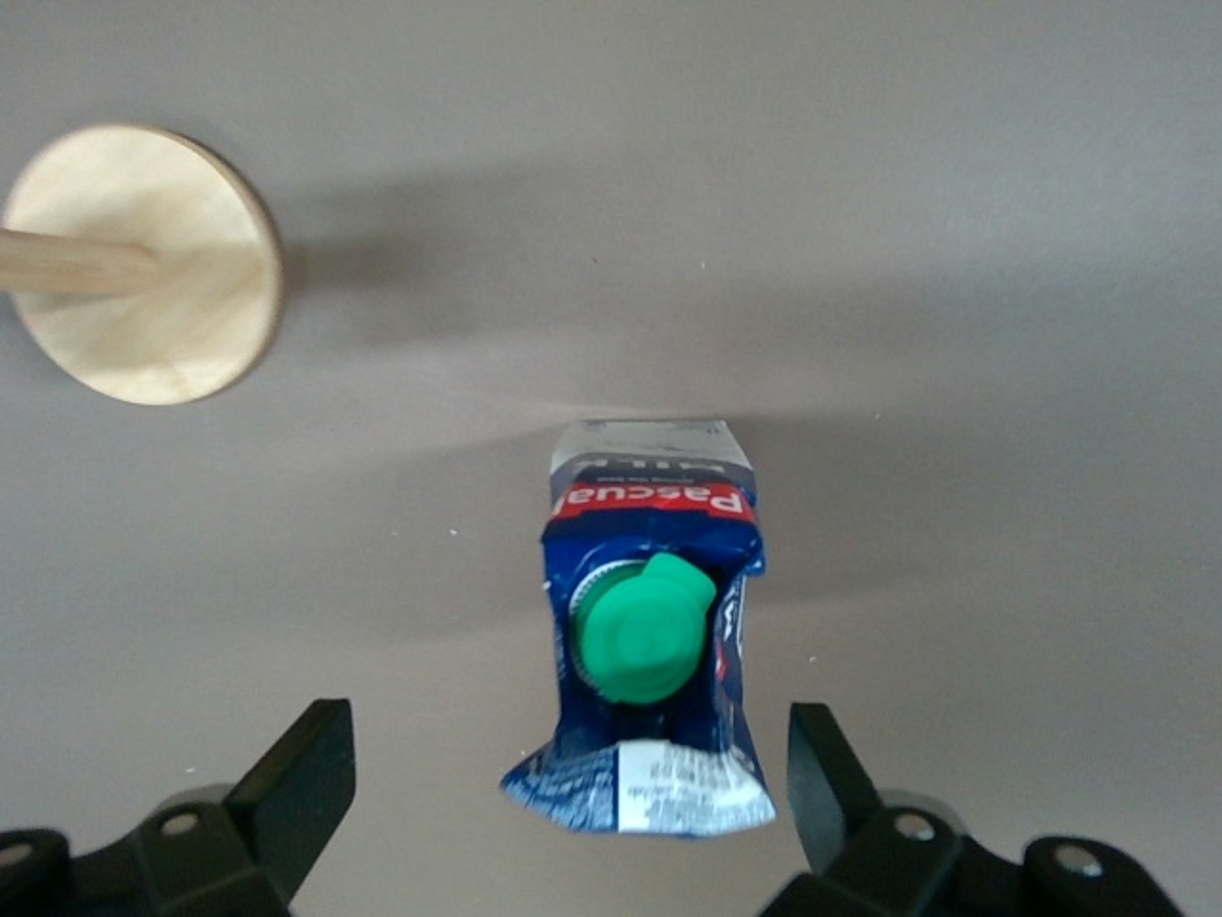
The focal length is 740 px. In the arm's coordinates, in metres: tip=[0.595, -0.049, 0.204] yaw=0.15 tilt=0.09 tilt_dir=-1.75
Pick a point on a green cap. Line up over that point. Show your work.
Green cap: pixel (638, 621)
Going straight down, the gripper lands at: (572, 732)
Gap right in the picture ≈ 0.015 m
Gap up in the picture ≈ 0.027 m
Picture right, in the arm's axes = (cos(yaw), sin(yaw)) = (cos(0.15), sin(0.15)) = (0.989, 0.149)
Picture up, in the arm's axes = (-sin(yaw), cos(yaw)) = (-0.149, 0.989)
Move = gap right × picture right + gap up × picture up = 0.015 × (0.989, 0.149) + 0.027 × (-0.149, 0.989) = (0.011, 0.029) m
Goal = tip + move = (0.595, -0.049) + (0.011, 0.029) = (0.606, -0.020) m
Distance to move = √(0.011² + 0.029²) = 0.031 m
Lined up before moving (within 0.02 m)? 0.031 ≥ 0.02, so no
